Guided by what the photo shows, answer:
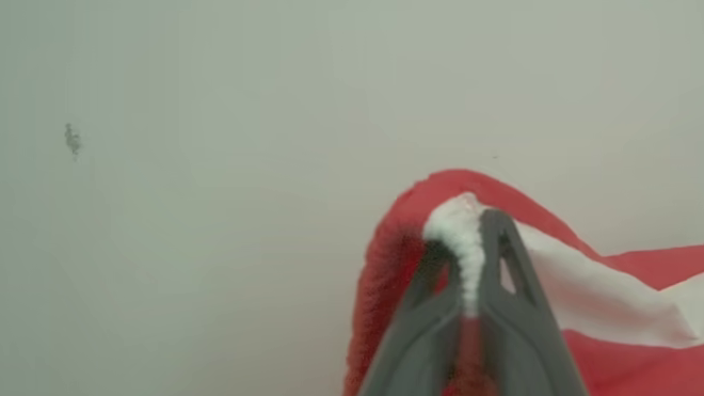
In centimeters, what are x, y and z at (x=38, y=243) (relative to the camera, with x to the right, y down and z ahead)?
(-9.9, 1.5, 18.7)

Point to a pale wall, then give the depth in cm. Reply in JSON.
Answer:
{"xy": [208, 18], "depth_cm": 18.9}

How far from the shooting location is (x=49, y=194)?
185 mm

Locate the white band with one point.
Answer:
(690, 302)

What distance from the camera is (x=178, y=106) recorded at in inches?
7.58

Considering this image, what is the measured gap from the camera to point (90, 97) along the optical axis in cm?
18.3

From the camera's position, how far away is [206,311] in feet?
0.697

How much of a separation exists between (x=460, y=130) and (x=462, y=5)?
54 millimetres

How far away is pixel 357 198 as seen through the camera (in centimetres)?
22.4

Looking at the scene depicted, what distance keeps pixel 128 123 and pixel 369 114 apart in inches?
3.37

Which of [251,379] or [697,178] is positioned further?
[697,178]

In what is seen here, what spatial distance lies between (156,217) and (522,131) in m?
0.165

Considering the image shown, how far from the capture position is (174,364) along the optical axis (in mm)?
212

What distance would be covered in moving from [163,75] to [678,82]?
0.275 metres

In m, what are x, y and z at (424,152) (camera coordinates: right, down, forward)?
(0.032, -0.021, 0.230)

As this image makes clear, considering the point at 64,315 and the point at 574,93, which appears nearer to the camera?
the point at 64,315

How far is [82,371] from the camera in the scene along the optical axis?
7.93 inches

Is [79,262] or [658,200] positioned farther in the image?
[658,200]

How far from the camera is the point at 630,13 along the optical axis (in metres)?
0.255
